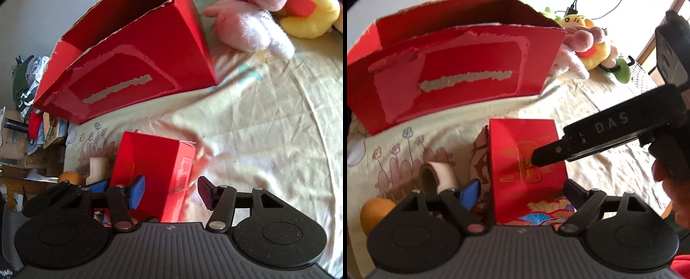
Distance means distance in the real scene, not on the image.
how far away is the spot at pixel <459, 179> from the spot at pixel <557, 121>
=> 172 mm.
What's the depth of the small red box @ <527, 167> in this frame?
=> 152 mm.
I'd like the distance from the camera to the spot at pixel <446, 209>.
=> 73 mm.
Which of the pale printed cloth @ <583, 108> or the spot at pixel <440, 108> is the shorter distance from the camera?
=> The spot at pixel <440, 108>.
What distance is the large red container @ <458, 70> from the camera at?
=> 160 mm.
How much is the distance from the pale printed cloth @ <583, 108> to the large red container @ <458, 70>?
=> 231 mm.
